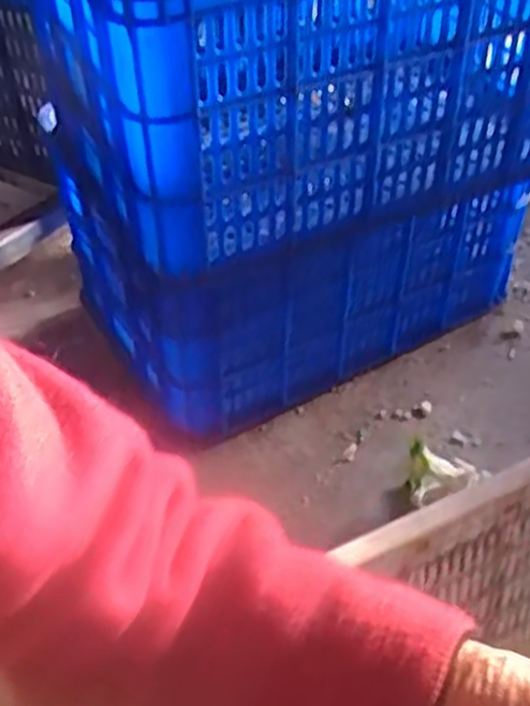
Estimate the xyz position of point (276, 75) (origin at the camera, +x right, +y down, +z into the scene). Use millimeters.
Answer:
(9, -215, 652)

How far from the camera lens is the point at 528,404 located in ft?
3.24

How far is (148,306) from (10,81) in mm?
400

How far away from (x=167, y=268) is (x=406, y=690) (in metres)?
0.48

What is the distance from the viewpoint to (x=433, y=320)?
3.594 ft

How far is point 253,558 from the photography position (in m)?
0.35

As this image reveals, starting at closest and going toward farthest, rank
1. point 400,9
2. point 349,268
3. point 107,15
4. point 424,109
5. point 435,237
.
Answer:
1. point 107,15
2. point 400,9
3. point 424,109
4. point 349,268
5. point 435,237

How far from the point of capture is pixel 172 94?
0.62 meters

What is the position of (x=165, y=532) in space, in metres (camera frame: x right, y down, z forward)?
(-0.041, 0.074, 0.360)

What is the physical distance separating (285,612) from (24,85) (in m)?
0.94

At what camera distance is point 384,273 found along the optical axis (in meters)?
1.00

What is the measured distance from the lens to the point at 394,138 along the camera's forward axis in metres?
0.76

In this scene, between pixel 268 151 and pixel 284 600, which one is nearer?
pixel 284 600

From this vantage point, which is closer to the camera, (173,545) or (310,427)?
(173,545)

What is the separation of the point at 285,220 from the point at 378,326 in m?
0.31

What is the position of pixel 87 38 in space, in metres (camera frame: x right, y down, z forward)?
(-0.141, -0.251, 0.669)

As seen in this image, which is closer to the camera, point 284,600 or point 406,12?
point 284,600

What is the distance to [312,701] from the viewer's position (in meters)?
0.34

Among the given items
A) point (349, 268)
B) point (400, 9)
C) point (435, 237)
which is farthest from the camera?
point (435, 237)

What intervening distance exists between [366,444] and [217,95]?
47.0 cm

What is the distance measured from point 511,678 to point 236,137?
1.580ft

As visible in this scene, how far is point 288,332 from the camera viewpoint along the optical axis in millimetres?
926

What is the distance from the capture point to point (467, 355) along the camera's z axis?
42.71 inches
